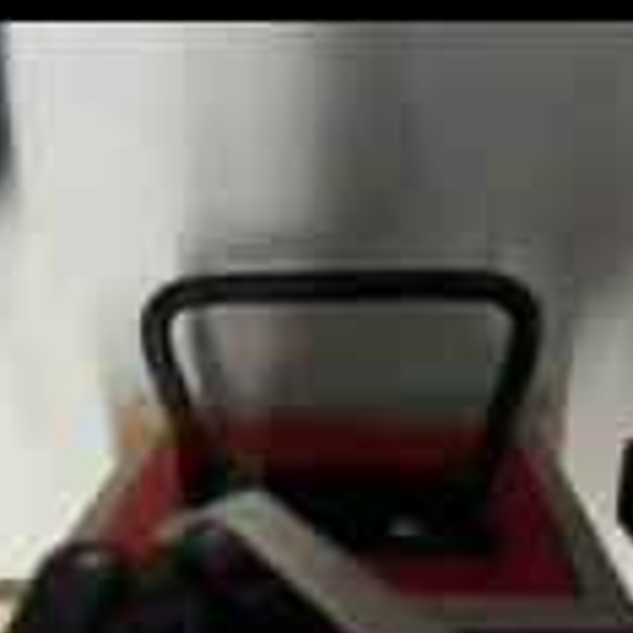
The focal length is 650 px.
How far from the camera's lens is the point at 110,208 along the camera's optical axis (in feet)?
0.70

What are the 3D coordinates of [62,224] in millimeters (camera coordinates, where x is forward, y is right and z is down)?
(215, -82, -29)

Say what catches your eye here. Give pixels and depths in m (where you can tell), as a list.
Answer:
- black loop handle [338,294]
- drawer [343,495]: 0.189 m

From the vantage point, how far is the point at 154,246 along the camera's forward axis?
215 mm

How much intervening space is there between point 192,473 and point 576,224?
139 millimetres

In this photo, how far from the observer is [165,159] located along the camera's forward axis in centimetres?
20.7

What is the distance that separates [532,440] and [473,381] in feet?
0.10

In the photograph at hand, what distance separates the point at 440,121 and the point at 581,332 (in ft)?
0.27

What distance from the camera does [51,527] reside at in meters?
0.25

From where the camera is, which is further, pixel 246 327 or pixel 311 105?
pixel 246 327

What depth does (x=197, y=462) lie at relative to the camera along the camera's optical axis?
0.596ft

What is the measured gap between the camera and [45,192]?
0.695ft

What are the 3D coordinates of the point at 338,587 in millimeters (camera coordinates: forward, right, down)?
(85, 3, 37)

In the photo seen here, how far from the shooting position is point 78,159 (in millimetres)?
208

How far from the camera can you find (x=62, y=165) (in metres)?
0.21

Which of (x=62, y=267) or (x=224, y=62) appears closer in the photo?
(x=224, y=62)

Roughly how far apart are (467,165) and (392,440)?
0.09m

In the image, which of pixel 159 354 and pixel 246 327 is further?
pixel 246 327
